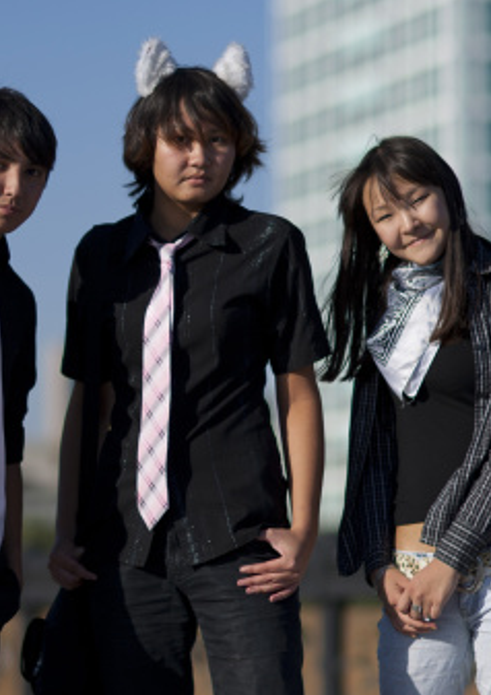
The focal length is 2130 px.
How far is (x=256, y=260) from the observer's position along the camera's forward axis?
4848 millimetres

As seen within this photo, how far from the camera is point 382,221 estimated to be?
5.15 m

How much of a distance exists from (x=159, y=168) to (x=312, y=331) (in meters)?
0.51

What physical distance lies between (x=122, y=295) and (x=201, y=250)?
0.21m

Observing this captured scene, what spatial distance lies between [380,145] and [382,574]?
1.03 m

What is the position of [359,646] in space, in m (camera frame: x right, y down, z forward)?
(0.72, 1.88, 13.37)

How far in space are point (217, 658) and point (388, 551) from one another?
0.58 meters

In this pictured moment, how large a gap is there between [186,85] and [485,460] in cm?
111

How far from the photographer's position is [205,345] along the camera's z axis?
4.80 meters

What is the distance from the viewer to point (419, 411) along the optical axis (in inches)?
201

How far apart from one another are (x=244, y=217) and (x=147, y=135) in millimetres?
295

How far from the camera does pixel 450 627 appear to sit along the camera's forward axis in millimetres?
4988

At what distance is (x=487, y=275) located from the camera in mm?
5073

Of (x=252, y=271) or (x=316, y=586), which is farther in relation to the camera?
(x=316, y=586)

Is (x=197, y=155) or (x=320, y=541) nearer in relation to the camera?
(x=197, y=155)

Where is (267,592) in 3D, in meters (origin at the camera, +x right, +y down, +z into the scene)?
(0.05, 0.54, 4.69)

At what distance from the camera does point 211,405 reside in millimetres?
4807

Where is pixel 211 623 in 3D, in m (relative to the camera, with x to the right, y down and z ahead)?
(-0.08, 0.62, 4.74)

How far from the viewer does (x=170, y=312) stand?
4820 mm

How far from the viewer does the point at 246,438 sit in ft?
15.8

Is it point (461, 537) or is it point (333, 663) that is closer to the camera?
point (461, 537)
